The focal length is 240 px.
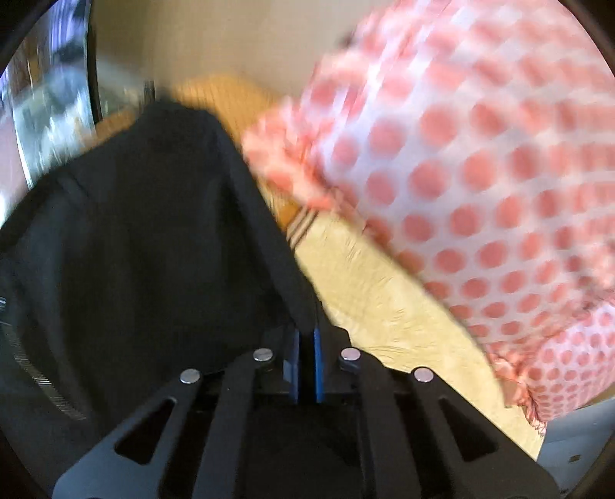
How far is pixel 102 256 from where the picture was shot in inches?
4.39

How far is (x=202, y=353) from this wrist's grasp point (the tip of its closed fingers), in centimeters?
6.7

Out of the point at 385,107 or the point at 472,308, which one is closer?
the point at 385,107

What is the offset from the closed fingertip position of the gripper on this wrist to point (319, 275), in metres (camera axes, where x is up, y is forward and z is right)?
(0.015, 0.058, 0.011)

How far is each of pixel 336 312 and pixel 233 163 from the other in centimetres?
14.4

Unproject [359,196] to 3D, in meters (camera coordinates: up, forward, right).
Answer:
(0.049, 0.206, 0.048)

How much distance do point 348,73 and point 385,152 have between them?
0.096m

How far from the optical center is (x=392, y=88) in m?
0.144

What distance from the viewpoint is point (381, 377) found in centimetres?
6.5

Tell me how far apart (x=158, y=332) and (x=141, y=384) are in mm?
35

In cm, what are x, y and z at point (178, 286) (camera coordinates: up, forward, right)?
(-2.3, 13.2, -8.0)

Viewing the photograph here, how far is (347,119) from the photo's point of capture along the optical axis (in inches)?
7.38

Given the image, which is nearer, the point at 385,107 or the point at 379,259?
the point at 385,107

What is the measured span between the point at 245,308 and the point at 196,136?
0.161m

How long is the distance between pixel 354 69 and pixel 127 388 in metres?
0.311

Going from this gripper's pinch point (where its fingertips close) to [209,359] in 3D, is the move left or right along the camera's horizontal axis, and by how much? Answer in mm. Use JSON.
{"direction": "left", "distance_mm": 56}

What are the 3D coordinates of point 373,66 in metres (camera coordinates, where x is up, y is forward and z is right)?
(0.178, 0.171, 0.065)

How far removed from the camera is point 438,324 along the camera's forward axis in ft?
0.706

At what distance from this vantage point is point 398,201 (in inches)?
7.21

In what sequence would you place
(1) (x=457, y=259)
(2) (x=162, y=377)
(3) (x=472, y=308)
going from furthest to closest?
(3) (x=472, y=308), (1) (x=457, y=259), (2) (x=162, y=377)

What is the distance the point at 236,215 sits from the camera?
165 millimetres

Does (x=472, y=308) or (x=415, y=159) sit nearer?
(x=415, y=159)

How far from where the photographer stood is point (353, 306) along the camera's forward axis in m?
0.188

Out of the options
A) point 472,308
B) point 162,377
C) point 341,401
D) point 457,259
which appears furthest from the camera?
point 472,308

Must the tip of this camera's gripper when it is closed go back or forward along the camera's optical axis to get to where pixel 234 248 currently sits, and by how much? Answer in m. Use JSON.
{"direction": "forward", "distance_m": 0.025}

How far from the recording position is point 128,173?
141 mm

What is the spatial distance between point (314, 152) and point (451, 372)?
0.908ft
